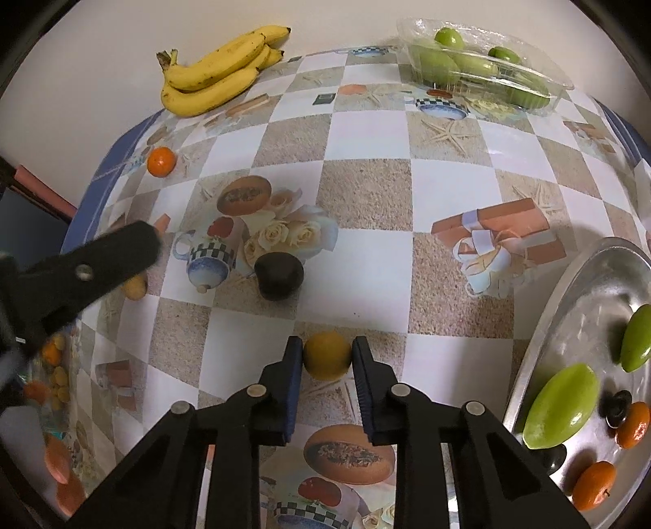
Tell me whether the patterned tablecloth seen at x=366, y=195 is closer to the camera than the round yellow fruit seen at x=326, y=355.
no
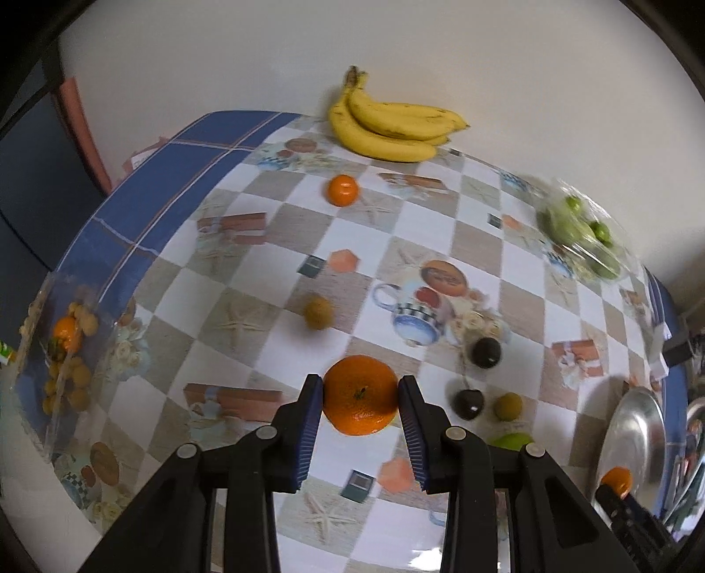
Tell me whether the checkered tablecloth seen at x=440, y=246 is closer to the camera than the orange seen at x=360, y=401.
no
